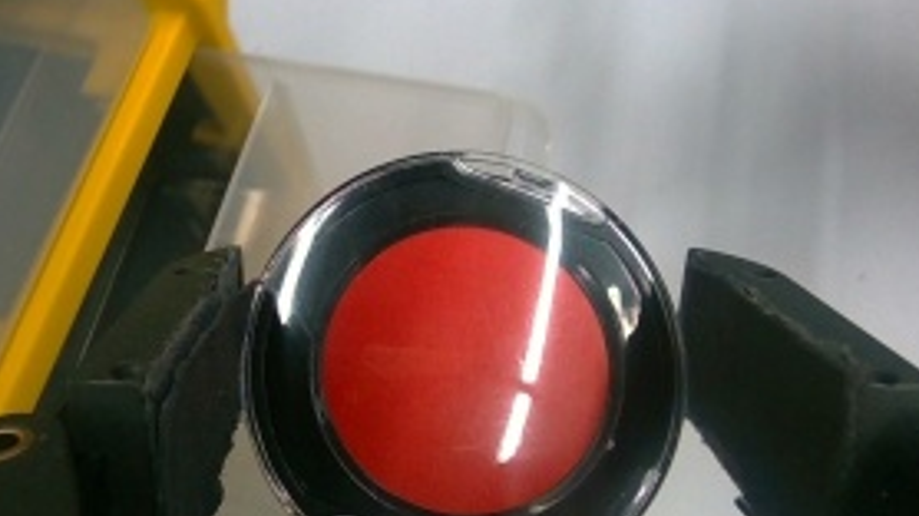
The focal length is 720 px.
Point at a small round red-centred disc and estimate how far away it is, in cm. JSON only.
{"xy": [464, 352], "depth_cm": 8.7}
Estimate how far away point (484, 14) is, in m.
0.33
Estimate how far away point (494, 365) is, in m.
0.09
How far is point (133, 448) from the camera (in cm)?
6.5
